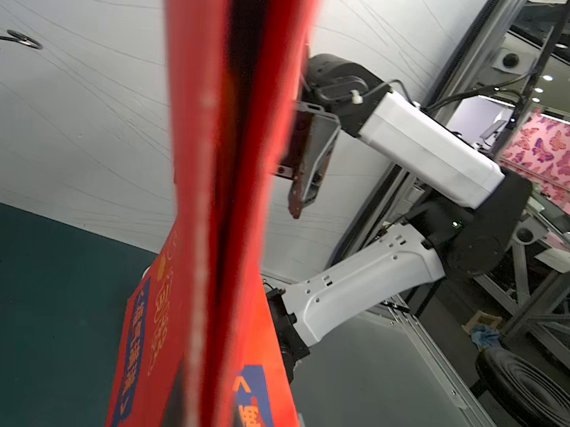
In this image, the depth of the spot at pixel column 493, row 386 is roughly one hundred thirty-seven centimetres.
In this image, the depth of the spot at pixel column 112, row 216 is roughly seventy centimetres.
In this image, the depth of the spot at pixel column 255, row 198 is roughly seven centimetres.
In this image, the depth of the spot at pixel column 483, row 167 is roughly forty-eight centimetres.
